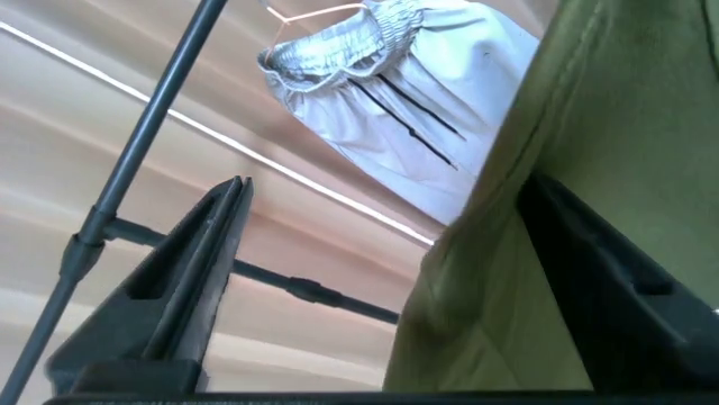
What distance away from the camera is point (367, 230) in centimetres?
86.8

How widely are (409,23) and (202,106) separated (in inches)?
17.01

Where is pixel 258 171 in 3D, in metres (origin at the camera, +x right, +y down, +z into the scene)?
(-0.186, -0.057, 0.688)

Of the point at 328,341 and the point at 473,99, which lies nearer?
the point at 473,99

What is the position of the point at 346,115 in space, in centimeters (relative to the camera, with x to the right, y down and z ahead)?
(-1.4, -10.8, 45.5)

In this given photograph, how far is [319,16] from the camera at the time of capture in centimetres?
65.1

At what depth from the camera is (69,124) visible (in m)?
0.546

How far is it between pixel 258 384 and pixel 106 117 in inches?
27.72

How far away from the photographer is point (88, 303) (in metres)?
0.648

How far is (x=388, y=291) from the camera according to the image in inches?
37.80

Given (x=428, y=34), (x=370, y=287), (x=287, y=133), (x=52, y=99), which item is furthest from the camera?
(x=370, y=287)

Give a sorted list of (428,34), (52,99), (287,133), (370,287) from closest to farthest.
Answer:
(428,34) → (52,99) → (287,133) → (370,287)

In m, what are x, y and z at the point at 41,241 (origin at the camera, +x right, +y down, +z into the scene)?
(-0.507, 0.063, 0.579)

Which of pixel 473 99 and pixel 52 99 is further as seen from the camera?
pixel 52 99

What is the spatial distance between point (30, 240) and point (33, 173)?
0.108 m

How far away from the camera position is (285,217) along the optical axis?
0.764 metres

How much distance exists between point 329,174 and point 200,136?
25.8 centimetres

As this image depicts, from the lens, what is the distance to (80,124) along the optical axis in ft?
1.809

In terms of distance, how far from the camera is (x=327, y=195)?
2.546 ft

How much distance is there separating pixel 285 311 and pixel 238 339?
12.1cm

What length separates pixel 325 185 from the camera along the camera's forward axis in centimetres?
76.3

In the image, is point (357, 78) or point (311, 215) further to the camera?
point (311, 215)

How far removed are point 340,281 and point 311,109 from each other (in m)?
0.521
